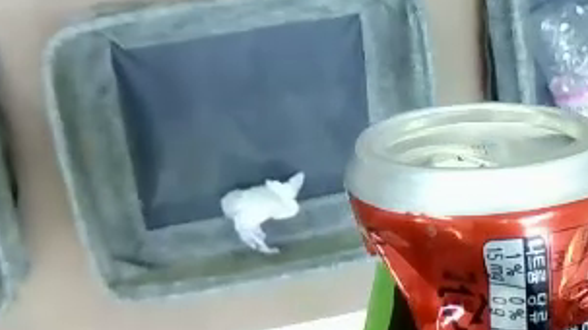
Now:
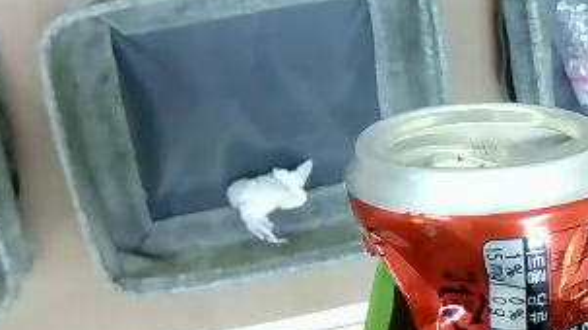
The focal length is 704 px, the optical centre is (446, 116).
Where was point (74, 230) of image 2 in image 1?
[73, 237]
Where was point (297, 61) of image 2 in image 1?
[291, 76]
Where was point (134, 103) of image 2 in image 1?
[133, 115]
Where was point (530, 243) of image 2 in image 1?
moved
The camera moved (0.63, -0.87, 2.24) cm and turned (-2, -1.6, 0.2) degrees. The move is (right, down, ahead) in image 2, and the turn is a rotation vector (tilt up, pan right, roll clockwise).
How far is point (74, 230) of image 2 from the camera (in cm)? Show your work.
In image 1: (73, 237)
Lens distortion: too large to triangulate
Depth: about 53.9 cm
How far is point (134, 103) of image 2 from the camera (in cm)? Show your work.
In image 1: (133, 115)
Lens distortion: too large to triangulate
Depth: about 52.2 cm
